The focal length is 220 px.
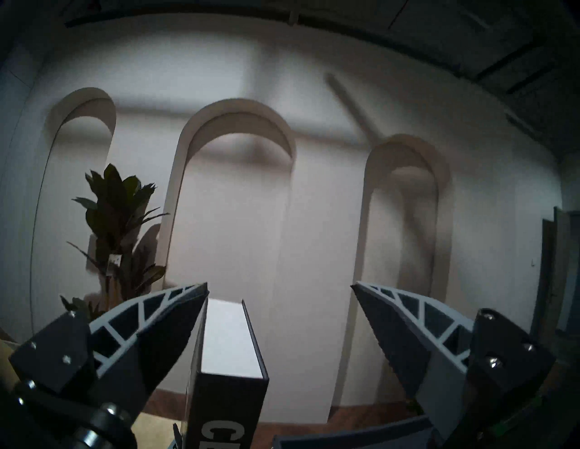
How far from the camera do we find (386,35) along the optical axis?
1.644 metres

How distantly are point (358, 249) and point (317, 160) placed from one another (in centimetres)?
74.4

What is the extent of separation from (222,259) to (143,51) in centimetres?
174.0

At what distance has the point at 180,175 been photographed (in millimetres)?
1514

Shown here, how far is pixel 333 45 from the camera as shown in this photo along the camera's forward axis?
160.3cm

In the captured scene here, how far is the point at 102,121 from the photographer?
151.0cm

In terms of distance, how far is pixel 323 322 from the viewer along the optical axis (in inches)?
55.82

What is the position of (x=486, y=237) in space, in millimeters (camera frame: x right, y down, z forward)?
(1703, 121, 1628)

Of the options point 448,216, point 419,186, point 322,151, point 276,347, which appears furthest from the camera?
point 419,186

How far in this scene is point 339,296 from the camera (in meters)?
1.443

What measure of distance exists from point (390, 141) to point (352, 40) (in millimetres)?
922

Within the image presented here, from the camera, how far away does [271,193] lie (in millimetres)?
1631

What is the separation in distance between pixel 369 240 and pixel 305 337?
0.862 meters

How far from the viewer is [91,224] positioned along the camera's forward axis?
1.037 meters

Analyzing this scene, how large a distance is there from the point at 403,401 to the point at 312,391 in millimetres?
963

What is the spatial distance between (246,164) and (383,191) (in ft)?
3.646

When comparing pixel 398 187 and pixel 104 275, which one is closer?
pixel 104 275

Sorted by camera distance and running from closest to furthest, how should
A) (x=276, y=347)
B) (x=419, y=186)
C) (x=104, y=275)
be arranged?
1. (x=104, y=275)
2. (x=276, y=347)
3. (x=419, y=186)

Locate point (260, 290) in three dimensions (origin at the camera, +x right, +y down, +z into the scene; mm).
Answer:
(-187, 483, 1568)

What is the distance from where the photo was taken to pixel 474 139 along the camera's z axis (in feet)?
5.586

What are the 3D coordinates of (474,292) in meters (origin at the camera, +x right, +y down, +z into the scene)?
(1.539, 0.570, 1.569)

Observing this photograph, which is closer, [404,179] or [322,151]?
[322,151]

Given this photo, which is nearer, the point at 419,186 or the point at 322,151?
the point at 322,151
